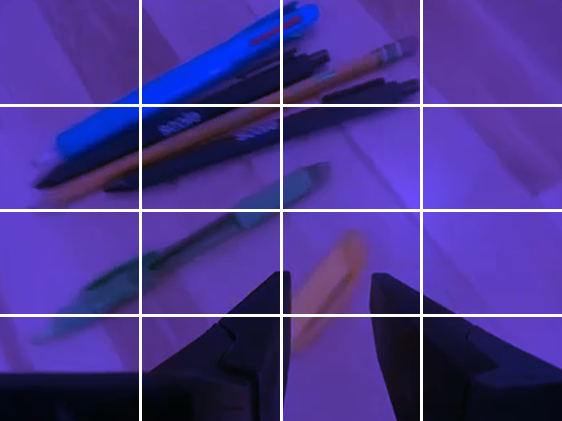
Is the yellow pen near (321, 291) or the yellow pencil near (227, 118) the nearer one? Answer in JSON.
{"value": "yellow pen"}
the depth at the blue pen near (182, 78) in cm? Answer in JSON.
{"value_cm": 19.0}
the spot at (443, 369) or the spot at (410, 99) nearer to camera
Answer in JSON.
{"value": "spot at (443, 369)"}
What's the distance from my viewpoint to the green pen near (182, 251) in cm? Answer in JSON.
{"value_cm": 17.4}
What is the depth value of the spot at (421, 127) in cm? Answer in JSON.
{"value_cm": 18.1}
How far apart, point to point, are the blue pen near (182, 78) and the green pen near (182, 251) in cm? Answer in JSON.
{"value_cm": 7.9}
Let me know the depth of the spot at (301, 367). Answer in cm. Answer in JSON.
{"value_cm": 16.2}
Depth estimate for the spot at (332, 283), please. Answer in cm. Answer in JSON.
{"value_cm": 16.0}
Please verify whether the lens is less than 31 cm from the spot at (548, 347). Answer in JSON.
{"value": true}
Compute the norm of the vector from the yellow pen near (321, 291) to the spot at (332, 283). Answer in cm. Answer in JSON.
{"value_cm": 0.5}
